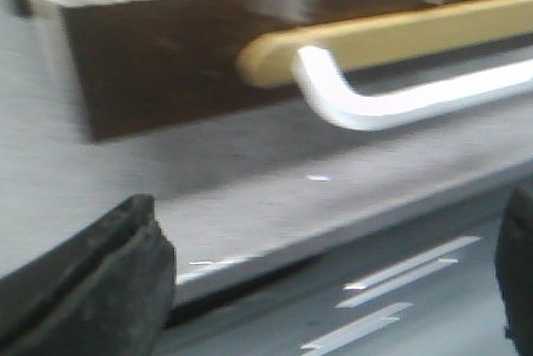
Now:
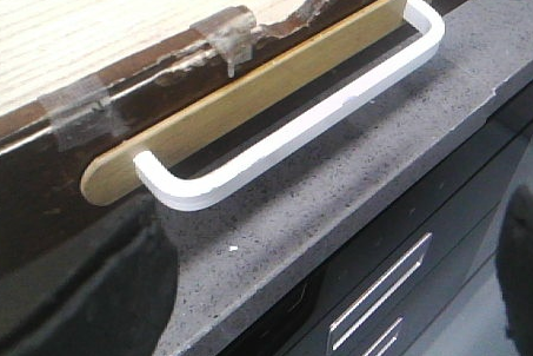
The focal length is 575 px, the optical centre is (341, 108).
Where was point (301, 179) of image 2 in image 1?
[398, 138]
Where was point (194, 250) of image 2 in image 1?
[277, 165]
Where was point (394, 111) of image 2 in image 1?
[509, 106]
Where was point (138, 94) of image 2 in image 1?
out of view
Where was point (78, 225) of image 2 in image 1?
[220, 96]
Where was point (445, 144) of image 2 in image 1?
out of view
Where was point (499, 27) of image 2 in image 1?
out of view
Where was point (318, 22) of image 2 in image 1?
out of view
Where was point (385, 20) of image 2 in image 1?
out of view
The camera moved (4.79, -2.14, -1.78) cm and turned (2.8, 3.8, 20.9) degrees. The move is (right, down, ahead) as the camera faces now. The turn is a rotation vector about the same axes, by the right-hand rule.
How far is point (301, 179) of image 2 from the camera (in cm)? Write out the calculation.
In image 1: (398, 138)
Lens distortion: small
With the camera's turn undone = (398, 138) rotated by (-2.8, -3.8, -20.9) degrees = (373, 150)
Shift in x = 373 - 301 = 72 px
Pixels from centre = 373 - 341 = 32 px
Depth = (focal length · move right - pixels from centre · move ahead) / shift = (575 · 4.79 - 32 · (-1.78)) / 72 = (2754.25 - (-56.96)) / 72 = 2811.21 / 72 = 39.0 cm
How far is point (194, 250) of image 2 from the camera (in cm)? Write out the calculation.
In image 1: (277, 165)
Lens distortion: small
With the camera's turn undone = (277, 165) rotated by (-2.8, -3.8, -20.9) degrees = (268, 220)
Shift in x = 268 - 194 = 74 px
Pixels from centre = 268 - 341 = -73 px
Depth = (focal length · move right - pixels from centre · move ahead) / shift = (575 · 4.79 - (-73) · (-1.78)) / 74 = (2754.25 - 129.94) / 74 = 2624.31 / 74 = 35.5 cm
